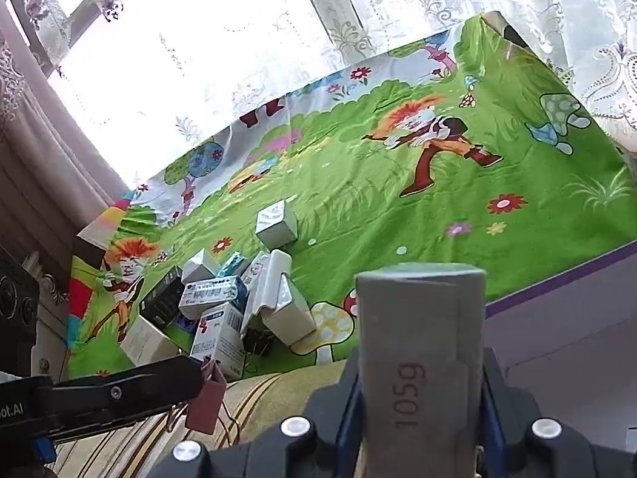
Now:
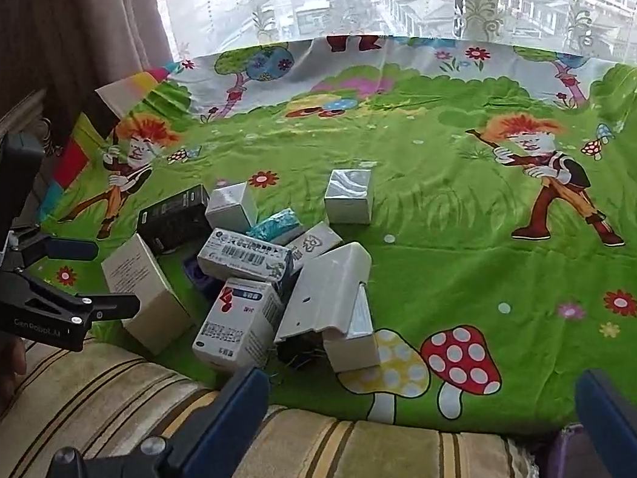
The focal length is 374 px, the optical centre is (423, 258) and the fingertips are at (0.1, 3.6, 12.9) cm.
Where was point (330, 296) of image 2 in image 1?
[261, 288]
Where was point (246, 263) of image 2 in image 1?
[210, 297]
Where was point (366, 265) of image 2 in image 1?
[287, 261]
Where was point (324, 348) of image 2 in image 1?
[267, 326]
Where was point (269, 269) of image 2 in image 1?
[225, 293]
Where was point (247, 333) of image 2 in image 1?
[218, 339]
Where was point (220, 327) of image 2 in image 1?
[201, 344]
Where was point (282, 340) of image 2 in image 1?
[243, 336]
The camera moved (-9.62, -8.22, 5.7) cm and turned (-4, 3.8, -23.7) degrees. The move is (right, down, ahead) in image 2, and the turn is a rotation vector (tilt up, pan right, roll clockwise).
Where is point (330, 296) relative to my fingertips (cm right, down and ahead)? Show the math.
Match in image 1: (261, 288)
Lens distortion: small
With the camera's turn undone = (261, 288) rotated by (4, -3.8, 23.7) degrees = (238, 188)
Disparity in y = 188 − 296 = -108 px
Pixels from centre = 188 − 258 = -70 px
Depth = (focal length × move down − pixels from centre × move ahead) ÷ disparity = (374 × (-8.22) − (-70) × 5.7) ÷ (-108) = (-3074.28 − (-399)) ÷ (-108) = -2675.28 ÷ (-108) = 24.8 cm
Right of the camera ≈ -6.3 cm
Down from the camera ≈ 2.6 cm
Offset = (right, down, depth) − fingertips = (-6.3, 2.6, 24.8) − (0.1, 3.6, 12.9) = (-6.4, -1.0, 11.9) cm
Would closing now pinch that exact spot? no
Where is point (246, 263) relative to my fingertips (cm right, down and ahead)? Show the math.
Match in image 1: (210, 297)
Lens distortion: too large to triangulate
Depth by eye ≈ 26.1 cm
Right of the camera ≈ -13.4 cm
Down from the camera ≈ 0.4 cm
Offset = (right, down, depth) − fingertips = (-13.4, 0.4, 26.1) − (0.1, 3.6, 12.9) = (-13.5, -3.2, 13.2) cm
Would closing now pinch that exact spot? no
